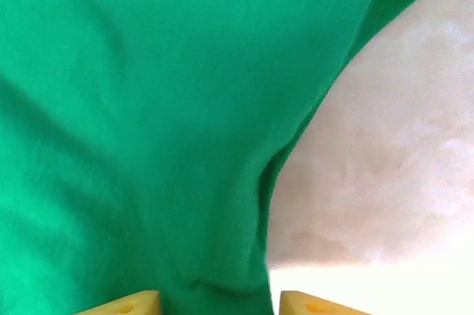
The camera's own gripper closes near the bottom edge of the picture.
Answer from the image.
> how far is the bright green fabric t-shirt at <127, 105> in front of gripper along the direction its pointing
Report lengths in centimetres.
3.4 cm
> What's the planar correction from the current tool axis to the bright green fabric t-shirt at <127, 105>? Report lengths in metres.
0.028 m left, 0.047 m up
